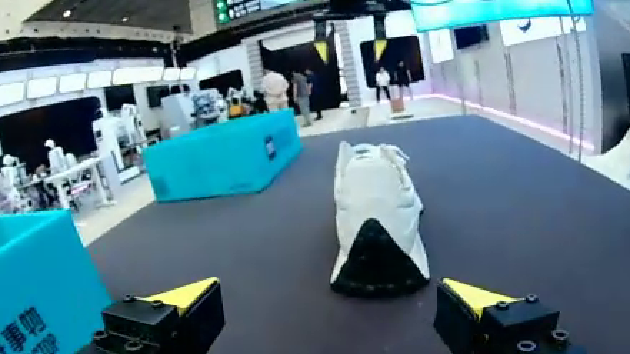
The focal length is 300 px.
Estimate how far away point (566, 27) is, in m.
2.457
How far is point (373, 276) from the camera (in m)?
0.247
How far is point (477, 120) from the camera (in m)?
0.962
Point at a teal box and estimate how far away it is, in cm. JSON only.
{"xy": [235, 156], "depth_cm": 59.4}
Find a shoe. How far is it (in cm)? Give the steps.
Position in the image: (380, 261)
Opposite edges: (337, 219), (418, 221)
Apparent span = √((418 - 337)² + (221 - 219)²) = 81 px
True span ≈ 7.1 cm
Distance from the camera = focal length · true span / apparent span = 300 · 7.1 / 81 = 26.3 cm
